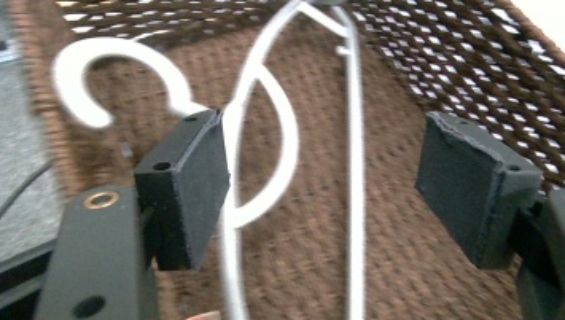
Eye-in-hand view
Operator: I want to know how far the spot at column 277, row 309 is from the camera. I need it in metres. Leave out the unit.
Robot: 0.215
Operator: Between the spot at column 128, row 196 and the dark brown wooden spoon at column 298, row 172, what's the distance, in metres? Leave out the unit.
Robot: dark brown wooden spoon not visible
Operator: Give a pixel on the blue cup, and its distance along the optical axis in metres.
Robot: not in view
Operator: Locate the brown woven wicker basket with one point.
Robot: column 476, row 66
